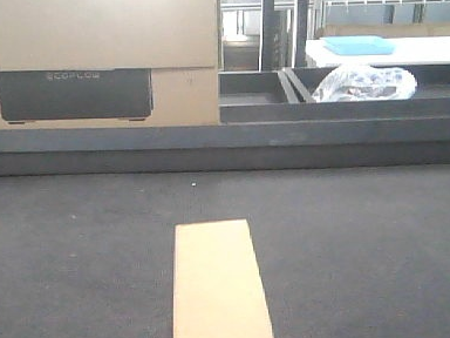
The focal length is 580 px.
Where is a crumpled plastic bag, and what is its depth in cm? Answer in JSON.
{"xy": [367, 82], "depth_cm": 160.1}
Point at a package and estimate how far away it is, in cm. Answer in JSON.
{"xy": [218, 299], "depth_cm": 33.8}
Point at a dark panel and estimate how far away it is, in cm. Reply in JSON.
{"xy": [68, 76], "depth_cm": 90.5}
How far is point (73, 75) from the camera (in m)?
0.904
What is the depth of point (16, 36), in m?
0.879
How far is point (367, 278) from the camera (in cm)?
64.2
